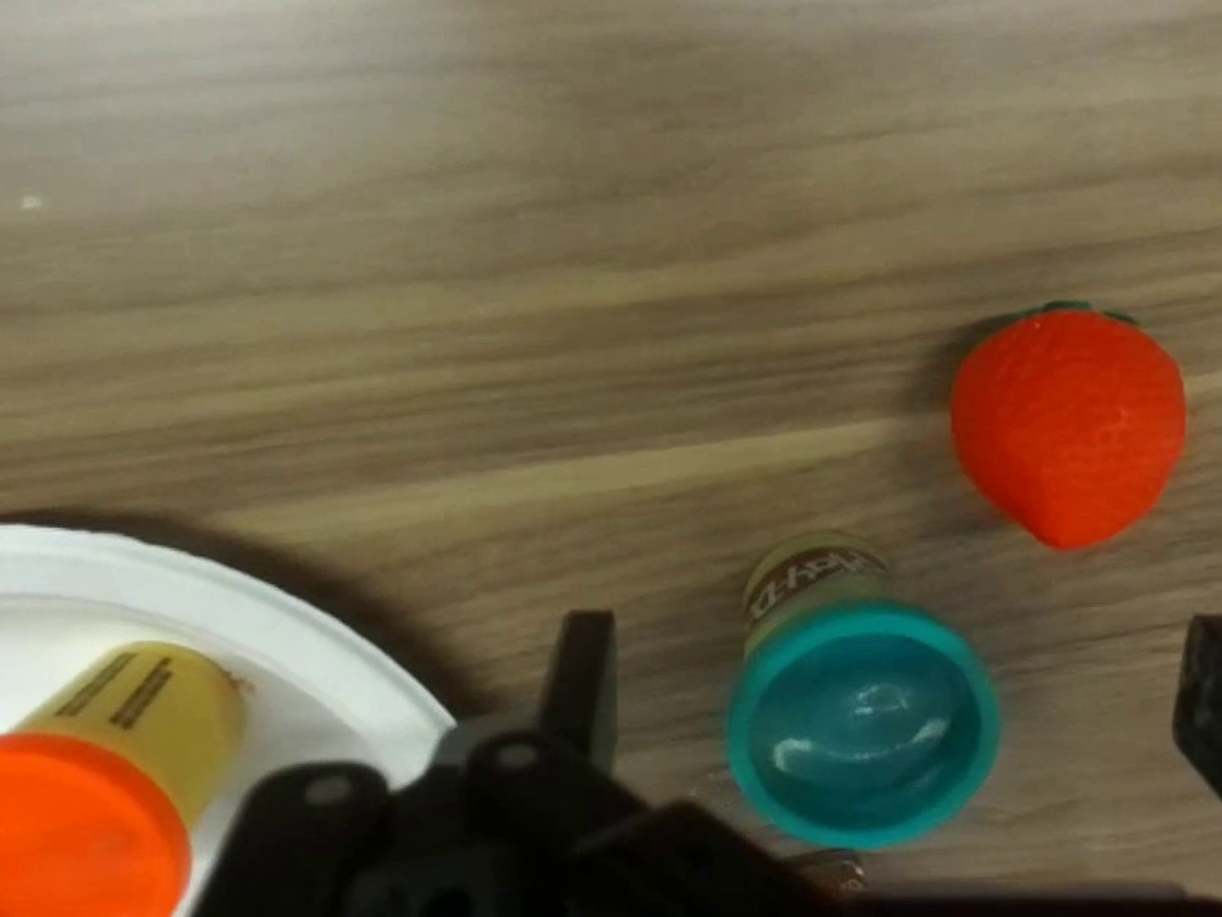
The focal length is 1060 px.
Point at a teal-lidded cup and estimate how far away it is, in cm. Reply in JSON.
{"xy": [861, 734], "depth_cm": 20.0}
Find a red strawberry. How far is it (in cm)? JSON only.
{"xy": [1065, 385], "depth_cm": 19.2}
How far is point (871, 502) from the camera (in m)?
0.239
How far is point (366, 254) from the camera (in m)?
0.216
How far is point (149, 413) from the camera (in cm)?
22.5
